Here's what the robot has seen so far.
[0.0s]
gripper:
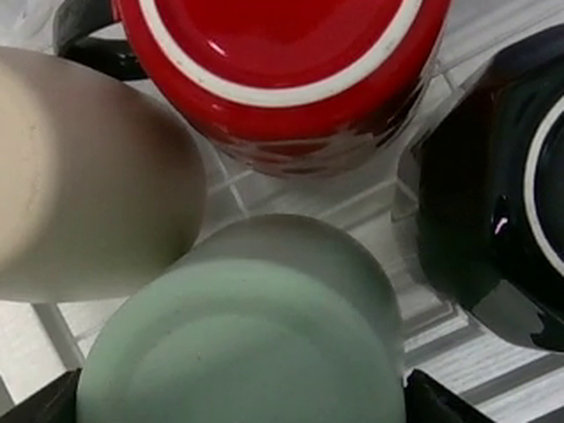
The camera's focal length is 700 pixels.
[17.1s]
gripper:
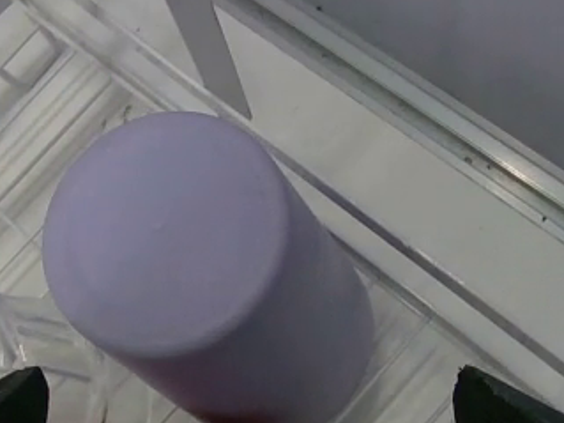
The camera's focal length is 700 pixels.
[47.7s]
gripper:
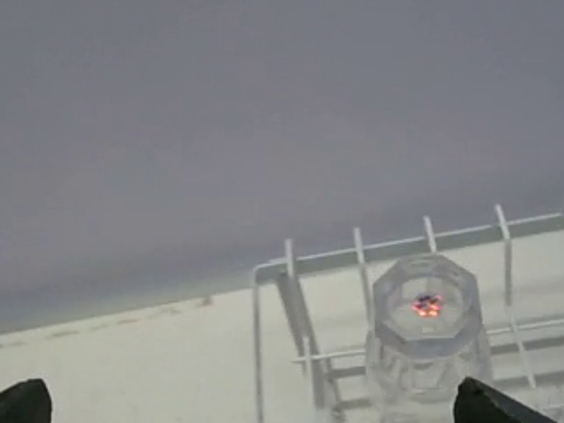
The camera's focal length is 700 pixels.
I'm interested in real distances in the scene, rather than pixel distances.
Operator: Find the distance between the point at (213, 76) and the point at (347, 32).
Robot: 106 mm
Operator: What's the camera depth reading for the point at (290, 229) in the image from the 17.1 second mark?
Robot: 156 mm
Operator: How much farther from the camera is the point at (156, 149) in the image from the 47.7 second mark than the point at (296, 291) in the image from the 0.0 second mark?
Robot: 475 mm
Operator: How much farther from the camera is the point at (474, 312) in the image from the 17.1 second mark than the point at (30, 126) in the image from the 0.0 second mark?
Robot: 160 mm
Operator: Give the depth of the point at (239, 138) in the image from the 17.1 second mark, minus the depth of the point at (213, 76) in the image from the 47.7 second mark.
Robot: -382 mm
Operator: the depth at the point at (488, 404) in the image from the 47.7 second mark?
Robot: 124 mm
